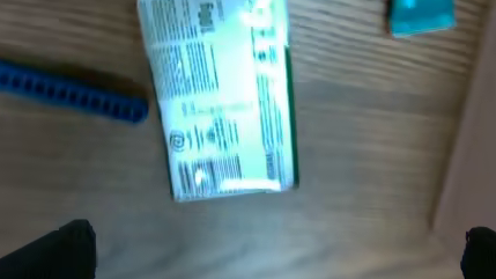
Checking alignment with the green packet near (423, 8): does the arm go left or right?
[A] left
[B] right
[B] right
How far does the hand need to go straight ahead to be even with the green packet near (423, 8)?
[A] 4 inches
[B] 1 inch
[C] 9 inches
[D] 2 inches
[A] 4 inches
